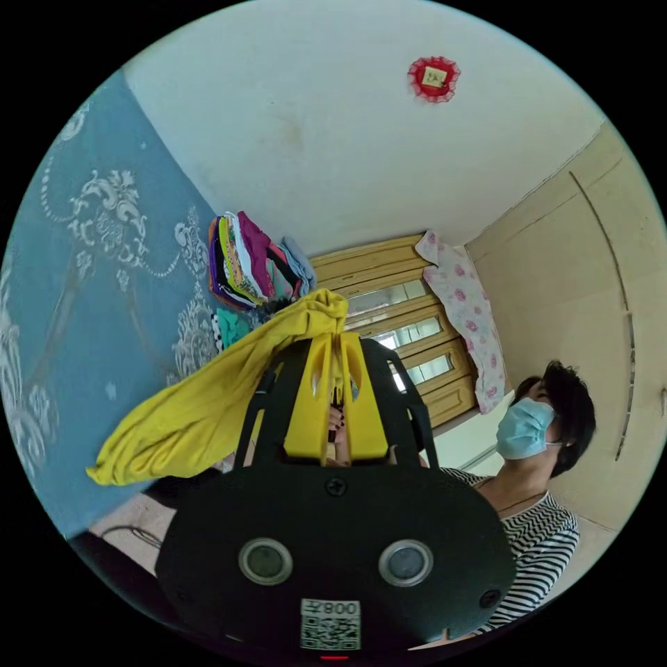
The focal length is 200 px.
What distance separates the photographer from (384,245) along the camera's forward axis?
2.288m

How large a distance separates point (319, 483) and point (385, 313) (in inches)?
91.83

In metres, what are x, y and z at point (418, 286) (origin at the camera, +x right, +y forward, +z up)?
(1.044, 2.305, 0.660)

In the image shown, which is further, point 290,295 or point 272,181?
point 290,295

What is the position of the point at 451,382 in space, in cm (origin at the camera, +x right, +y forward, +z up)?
(147.0, 219.6, -55.7)

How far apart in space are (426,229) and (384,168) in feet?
4.383

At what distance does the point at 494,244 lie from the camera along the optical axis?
2.218 metres

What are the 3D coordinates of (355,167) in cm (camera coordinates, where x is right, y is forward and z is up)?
(13.9, 110.3, 125.0)

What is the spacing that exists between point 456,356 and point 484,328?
0.657 metres

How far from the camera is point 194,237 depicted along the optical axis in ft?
2.383

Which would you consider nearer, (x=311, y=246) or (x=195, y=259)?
(x=195, y=259)

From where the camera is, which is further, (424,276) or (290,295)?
(424,276)

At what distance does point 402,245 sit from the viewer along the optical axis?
2.299m

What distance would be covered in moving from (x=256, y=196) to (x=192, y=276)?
2.742ft

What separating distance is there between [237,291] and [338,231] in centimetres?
139.4

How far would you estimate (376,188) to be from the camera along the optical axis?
4.488 ft

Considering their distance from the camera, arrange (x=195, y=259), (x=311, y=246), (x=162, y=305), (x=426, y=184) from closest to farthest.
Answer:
(x=162, y=305), (x=195, y=259), (x=426, y=184), (x=311, y=246)

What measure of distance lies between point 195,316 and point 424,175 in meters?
2.005

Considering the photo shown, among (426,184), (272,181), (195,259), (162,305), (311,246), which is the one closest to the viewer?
(162,305)

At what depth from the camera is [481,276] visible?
2.590 m

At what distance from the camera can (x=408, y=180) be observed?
131.8 cm

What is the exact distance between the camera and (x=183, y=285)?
62.9cm

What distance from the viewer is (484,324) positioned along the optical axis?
2285mm
